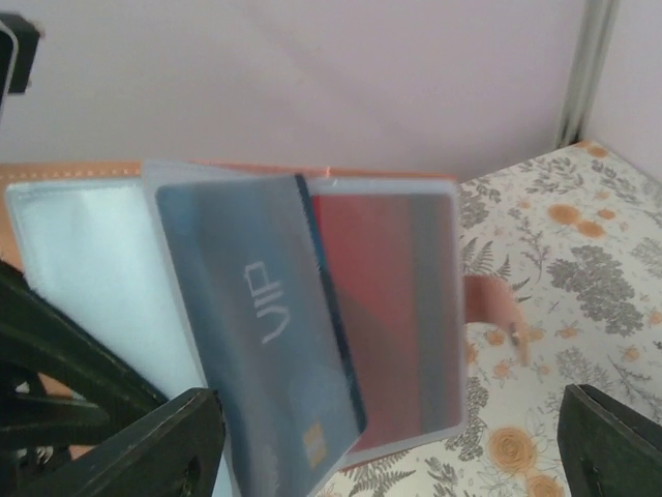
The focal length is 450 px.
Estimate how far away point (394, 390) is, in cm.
12.8
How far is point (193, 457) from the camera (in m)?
0.084
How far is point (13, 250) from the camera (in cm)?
11.6
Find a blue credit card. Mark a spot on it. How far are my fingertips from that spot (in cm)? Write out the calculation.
Where the fingertips would meet: pixel (394, 410), depth ~ 9.5 cm
Blue credit card: pixel (247, 259), depth ~ 9.8 cm
Ahead = object depth - fingertip depth = 9.8 - 9.5 = 0.3 cm
Right of the fingertips ~ -3.3 cm
Down from the fingertips ~ -3.2 cm
Distance = sqrt(ahead**2 + right**2 + down**2) = sqrt(0.3**2 + (-3.3)**2 + (-3.2)**2) = 4.6 cm
